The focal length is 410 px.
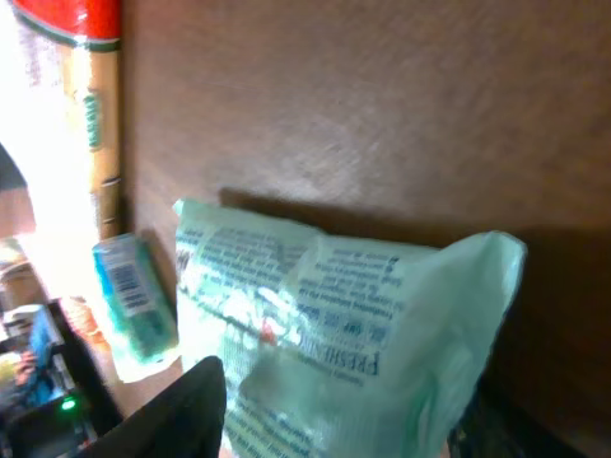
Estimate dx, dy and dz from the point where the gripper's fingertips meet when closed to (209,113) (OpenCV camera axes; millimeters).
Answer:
(-42, -77, 60)

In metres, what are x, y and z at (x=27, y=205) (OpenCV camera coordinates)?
(-0.411, -0.035, 0.639)

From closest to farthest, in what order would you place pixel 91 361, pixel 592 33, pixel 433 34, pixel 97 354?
1. pixel 592 33
2. pixel 433 34
3. pixel 97 354
4. pixel 91 361

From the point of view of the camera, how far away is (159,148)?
0.648 feet

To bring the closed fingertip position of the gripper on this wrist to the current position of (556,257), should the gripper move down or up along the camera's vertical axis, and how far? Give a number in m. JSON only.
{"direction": "up", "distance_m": 0.029}

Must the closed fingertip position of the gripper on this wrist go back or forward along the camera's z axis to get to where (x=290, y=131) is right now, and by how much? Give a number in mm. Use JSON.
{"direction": "forward", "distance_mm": 25}

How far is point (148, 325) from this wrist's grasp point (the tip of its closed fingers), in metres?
0.16

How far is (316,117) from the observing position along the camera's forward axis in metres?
0.11

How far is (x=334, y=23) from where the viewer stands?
0.322 ft

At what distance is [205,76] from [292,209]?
6.2 centimetres

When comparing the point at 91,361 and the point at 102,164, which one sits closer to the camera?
the point at 102,164

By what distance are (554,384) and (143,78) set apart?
0.645ft

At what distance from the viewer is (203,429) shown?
8.1 centimetres

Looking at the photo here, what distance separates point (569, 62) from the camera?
0.202 feet

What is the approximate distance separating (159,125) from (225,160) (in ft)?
0.19

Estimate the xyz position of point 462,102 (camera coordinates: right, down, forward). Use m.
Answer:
(0.030, -0.025, 0.078)

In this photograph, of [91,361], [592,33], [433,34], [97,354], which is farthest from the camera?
[91,361]

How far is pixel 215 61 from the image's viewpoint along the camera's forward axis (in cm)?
14.2

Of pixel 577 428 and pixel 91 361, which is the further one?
pixel 91 361

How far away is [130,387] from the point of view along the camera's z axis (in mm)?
390

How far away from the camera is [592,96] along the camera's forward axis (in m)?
0.06

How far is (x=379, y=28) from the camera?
0.290 ft

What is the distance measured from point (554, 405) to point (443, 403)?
0.02m

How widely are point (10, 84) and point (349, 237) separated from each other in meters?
0.23

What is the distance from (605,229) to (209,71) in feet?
0.43

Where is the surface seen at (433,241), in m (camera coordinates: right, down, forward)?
(0.029, 0.003, 0.090)
